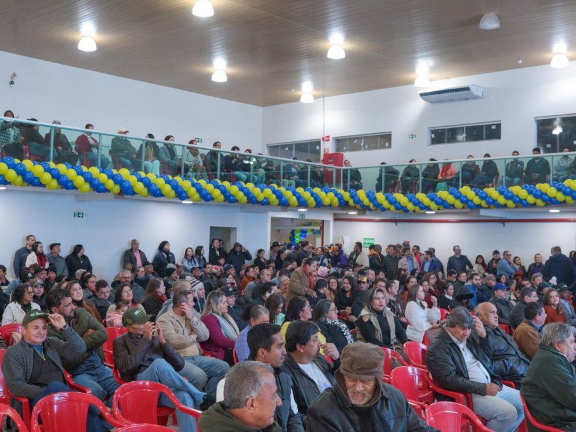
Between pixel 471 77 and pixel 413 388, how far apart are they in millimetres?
15268

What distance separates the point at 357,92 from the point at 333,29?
6.73 meters

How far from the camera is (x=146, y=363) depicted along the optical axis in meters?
5.69

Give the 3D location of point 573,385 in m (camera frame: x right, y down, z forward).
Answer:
(2.04, 1.21, 4.65)

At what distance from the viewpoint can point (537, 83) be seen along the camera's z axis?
18.0 metres

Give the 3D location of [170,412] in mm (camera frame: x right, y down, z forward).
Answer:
(-958, 1604, 5409)

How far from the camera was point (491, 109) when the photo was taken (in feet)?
61.6

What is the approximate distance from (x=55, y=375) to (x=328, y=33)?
11.9 meters

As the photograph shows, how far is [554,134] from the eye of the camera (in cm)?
1772

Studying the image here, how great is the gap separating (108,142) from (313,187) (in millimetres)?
6006

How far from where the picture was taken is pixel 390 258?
17.9 m

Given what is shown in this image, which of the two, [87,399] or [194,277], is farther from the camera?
[194,277]

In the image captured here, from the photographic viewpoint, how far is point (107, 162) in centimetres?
1359

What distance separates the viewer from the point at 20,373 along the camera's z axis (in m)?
5.07

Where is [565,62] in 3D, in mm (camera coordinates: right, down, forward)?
(6926, -3835, 16291)

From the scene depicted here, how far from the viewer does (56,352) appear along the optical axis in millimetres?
5405

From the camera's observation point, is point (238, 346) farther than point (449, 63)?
No

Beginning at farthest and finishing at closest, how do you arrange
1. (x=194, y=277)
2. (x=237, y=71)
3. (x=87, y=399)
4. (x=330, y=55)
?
1. (x=237, y=71)
2. (x=330, y=55)
3. (x=194, y=277)
4. (x=87, y=399)

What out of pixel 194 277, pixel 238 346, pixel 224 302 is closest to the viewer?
pixel 238 346

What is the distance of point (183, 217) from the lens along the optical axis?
18.3 metres

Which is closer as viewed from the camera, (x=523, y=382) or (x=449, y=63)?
(x=523, y=382)

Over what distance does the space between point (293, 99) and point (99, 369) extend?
17949mm

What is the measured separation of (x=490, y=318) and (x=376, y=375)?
3.27 metres
